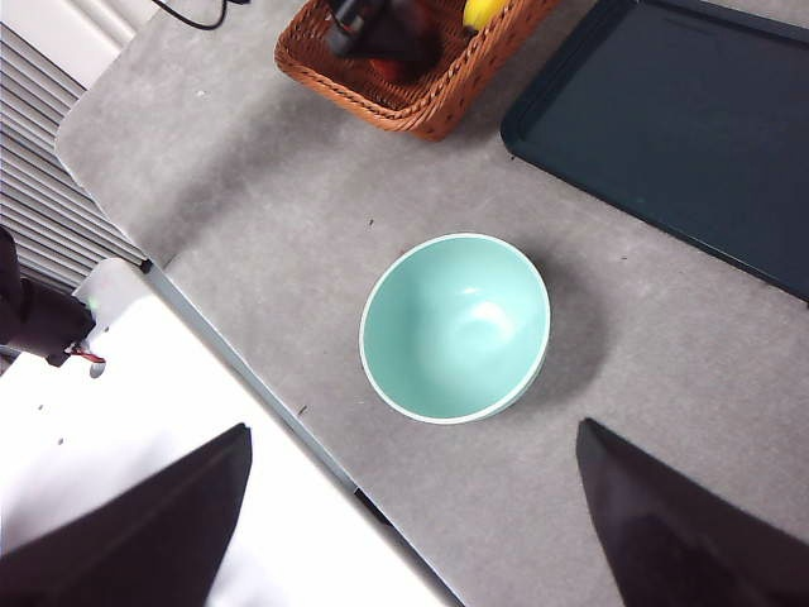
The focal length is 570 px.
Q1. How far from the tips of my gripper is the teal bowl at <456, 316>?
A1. about 27.4 cm

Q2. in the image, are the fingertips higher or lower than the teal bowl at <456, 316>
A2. lower

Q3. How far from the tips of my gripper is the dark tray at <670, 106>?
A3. about 36.4 cm

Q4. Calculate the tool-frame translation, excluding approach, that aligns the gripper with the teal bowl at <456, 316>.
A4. right 2.9 cm, then down 8.1 cm

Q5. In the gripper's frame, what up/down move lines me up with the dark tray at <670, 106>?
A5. up 5.4 cm

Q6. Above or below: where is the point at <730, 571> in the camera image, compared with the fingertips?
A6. below

